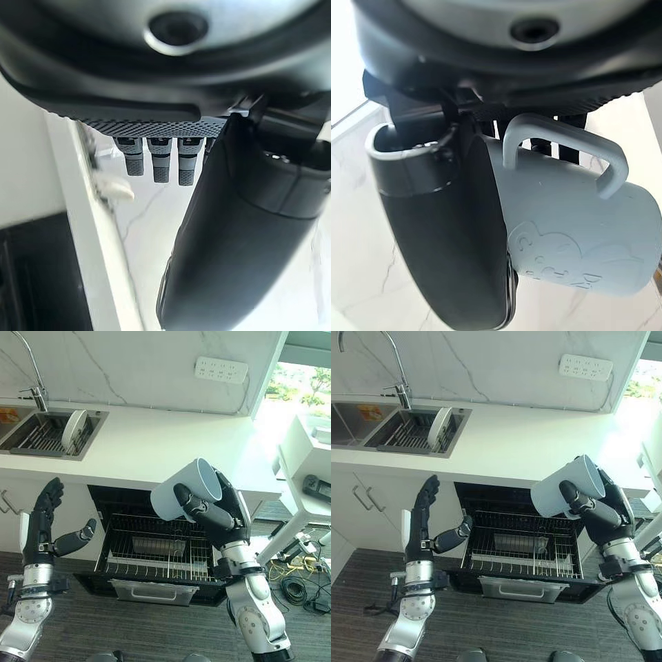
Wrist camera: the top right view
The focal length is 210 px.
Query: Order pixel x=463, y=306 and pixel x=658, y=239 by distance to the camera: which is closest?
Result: pixel x=463, y=306
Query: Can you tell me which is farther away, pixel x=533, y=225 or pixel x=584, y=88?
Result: pixel x=533, y=225
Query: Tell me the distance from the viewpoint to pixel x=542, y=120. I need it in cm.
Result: 8.2
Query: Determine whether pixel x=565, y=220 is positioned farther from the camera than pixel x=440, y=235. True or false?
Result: True
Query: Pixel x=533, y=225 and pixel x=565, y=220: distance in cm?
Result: 1.6
